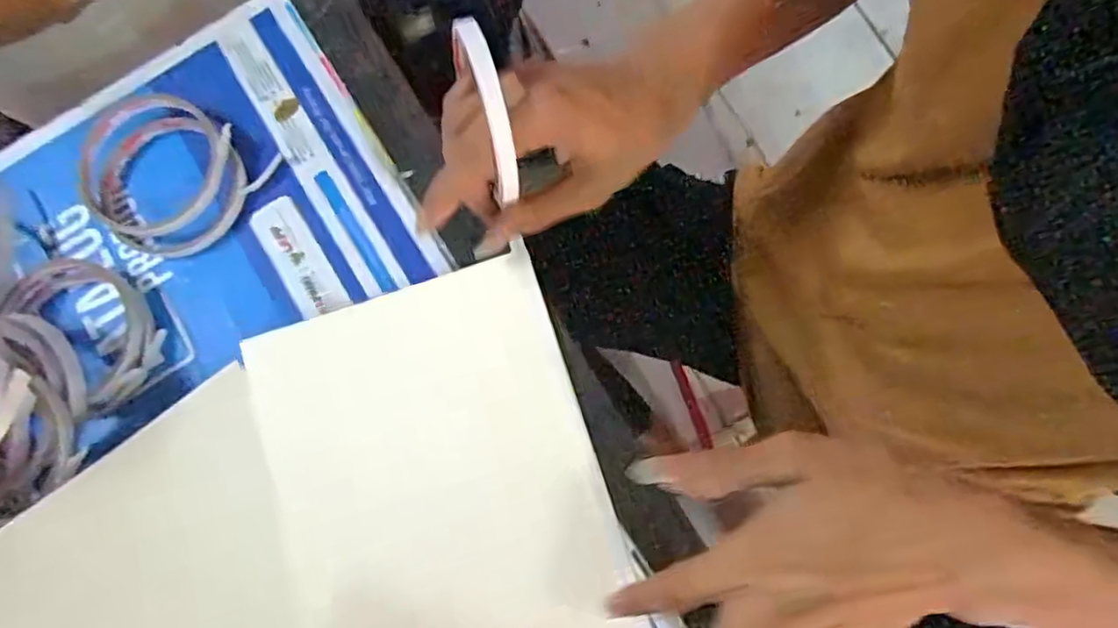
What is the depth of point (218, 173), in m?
0.353
